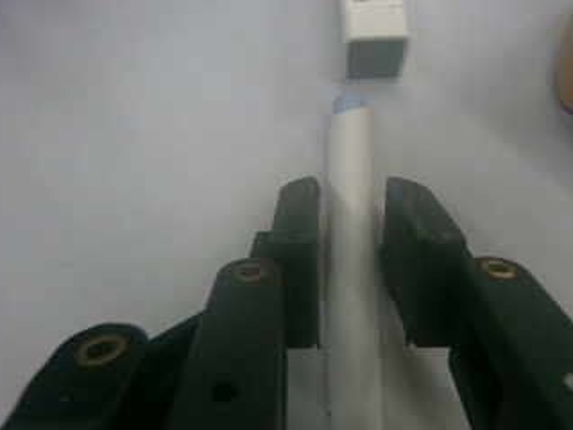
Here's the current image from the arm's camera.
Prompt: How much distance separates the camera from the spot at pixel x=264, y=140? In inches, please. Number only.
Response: 4.8

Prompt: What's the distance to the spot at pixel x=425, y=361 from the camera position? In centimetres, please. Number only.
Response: 9.4

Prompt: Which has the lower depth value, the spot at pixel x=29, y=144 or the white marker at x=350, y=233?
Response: white marker at x=350, y=233

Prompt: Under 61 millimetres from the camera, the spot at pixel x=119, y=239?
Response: no

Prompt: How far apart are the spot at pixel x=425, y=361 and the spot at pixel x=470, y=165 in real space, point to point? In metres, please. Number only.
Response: 0.058

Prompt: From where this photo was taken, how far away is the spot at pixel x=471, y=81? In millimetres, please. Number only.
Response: 124

